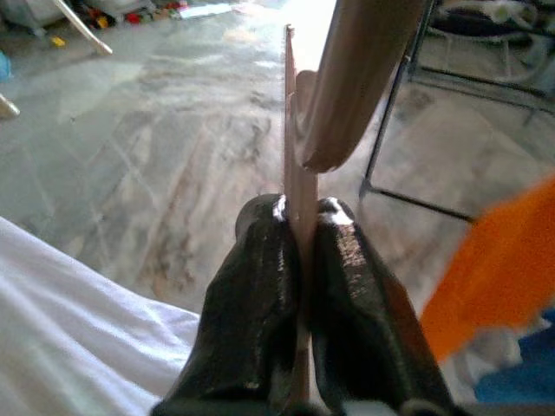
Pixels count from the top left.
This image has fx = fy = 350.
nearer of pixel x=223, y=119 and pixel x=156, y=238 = Pixel x=156, y=238.
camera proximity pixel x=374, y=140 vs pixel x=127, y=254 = Pixel x=127, y=254.
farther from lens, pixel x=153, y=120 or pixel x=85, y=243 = Pixel x=153, y=120.
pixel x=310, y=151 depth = 6.2 cm.
